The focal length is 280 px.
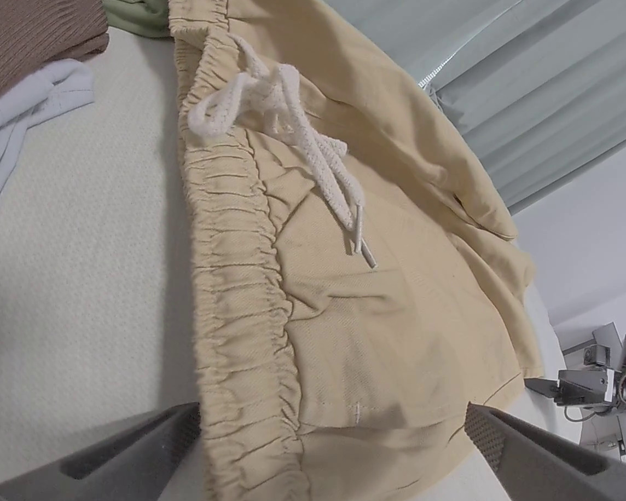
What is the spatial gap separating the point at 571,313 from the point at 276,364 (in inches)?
99.77

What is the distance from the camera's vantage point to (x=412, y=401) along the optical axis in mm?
113

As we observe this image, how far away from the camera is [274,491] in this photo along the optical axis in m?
0.063

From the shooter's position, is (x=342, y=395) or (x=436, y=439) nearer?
(x=342, y=395)

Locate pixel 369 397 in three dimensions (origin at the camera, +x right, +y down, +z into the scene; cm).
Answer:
(2.1, 5.5, 9.7)

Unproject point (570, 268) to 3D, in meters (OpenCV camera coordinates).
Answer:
(1.778, 0.094, 1.515)

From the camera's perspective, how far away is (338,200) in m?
0.125

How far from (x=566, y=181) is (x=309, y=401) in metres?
2.393

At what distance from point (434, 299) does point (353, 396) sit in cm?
12.6

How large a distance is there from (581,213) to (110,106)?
2394 mm

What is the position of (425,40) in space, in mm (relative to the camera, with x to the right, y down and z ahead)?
(456, -882, 978)

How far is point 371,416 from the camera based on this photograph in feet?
0.307

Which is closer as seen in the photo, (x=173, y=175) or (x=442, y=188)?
(x=173, y=175)

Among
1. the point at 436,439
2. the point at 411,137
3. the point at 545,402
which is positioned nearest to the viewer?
the point at 436,439

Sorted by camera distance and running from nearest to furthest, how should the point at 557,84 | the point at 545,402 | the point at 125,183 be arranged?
1. the point at 125,183
2. the point at 545,402
3. the point at 557,84

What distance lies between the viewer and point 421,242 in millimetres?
216

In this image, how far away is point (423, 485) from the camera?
0.099 meters

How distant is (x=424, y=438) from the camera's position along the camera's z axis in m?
0.106

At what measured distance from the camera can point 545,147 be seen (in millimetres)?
1370

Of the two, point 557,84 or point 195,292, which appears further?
point 557,84

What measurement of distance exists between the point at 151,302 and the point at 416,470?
0.402ft

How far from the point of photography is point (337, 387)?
3.58 inches

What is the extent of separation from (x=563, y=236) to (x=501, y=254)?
1.987 m
